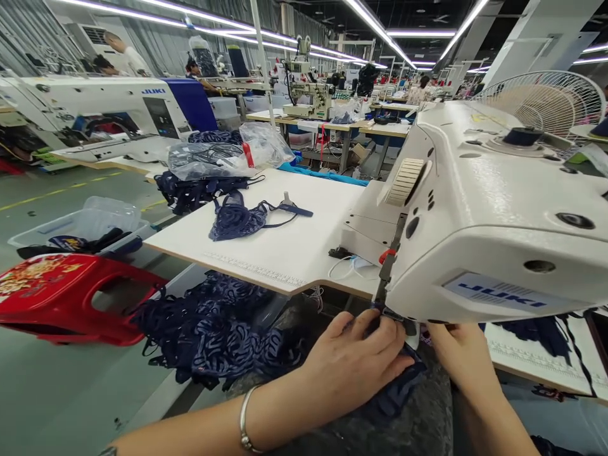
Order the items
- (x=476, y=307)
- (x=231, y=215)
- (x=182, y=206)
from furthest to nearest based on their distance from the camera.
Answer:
(x=182, y=206)
(x=231, y=215)
(x=476, y=307)

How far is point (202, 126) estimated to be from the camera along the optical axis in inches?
41.41

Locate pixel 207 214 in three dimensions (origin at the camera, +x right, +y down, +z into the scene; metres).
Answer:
(-0.285, -0.052, 0.628)

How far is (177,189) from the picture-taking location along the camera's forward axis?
2.495 feet

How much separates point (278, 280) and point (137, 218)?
1415mm

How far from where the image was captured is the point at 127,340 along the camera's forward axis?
1054mm

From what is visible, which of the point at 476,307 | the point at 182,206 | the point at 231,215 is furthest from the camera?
the point at 182,206

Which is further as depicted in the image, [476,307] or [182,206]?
[182,206]

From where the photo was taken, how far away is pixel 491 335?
34.0cm

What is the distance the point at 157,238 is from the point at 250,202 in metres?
0.28

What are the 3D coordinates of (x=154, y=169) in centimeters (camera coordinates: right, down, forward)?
(-65.3, -34.3, 94.8)

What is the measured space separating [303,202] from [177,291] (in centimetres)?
75.2

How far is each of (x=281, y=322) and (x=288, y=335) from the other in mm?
80

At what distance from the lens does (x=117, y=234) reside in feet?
4.49

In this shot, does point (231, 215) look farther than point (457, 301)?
Yes

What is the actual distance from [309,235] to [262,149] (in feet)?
1.85

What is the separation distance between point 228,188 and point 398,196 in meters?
0.65

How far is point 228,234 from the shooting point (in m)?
0.56

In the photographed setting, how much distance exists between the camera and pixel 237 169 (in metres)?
0.77

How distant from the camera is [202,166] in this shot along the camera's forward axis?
67.0cm

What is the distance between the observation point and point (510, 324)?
347 mm

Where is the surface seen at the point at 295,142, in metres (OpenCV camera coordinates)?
(-0.147, -2.055, 3.633)
